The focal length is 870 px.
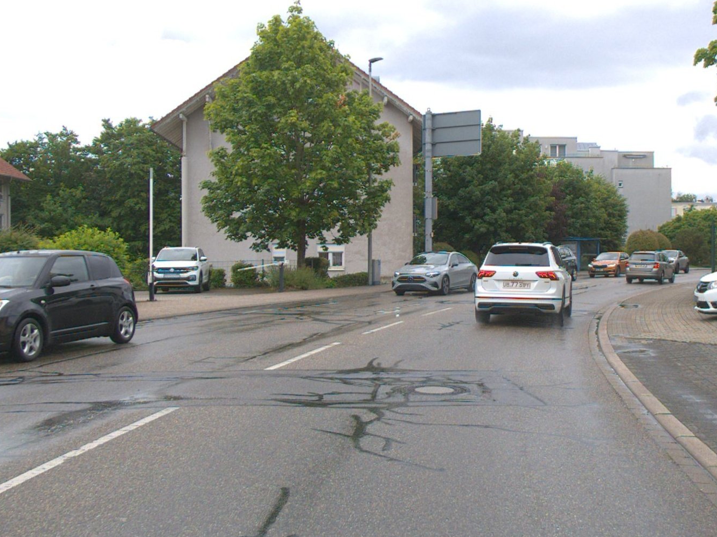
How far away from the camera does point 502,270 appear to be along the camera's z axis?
17.0 metres

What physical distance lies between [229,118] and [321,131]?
3453 mm

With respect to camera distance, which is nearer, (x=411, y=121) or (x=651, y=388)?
(x=651, y=388)

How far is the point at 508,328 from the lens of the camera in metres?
16.8

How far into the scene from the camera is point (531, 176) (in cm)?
5073

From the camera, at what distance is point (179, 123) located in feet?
150

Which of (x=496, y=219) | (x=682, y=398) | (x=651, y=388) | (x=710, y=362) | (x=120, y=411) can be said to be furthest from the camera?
(x=496, y=219)

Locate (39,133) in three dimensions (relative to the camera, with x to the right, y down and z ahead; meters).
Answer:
(-28.51, -11.54, 78.67)

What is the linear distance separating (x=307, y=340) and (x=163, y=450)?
7950mm

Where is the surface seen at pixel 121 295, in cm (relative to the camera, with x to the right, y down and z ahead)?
(-380, 41, 1411)

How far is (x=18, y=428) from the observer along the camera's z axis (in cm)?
744

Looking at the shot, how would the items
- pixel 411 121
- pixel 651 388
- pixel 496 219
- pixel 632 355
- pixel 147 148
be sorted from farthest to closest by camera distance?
pixel 147 148 → pixel 496 219 → pixel 411 121 → pixel 632 355 → pixel 651 388

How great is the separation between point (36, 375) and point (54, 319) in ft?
6.30

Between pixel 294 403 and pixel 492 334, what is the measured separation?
26.0 ft

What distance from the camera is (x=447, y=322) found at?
18.0m

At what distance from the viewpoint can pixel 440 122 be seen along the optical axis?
37069 mm

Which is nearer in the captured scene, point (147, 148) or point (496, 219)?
point (496, 219)

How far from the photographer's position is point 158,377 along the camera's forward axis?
1013 centimetres

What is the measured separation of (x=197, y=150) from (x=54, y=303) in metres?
34.2

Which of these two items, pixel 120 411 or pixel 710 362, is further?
pixel 710 362

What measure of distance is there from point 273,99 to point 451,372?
866 inches

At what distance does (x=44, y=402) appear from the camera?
8.69m

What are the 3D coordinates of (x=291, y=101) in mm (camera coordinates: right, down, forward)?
(-2713, -6425, 35112)
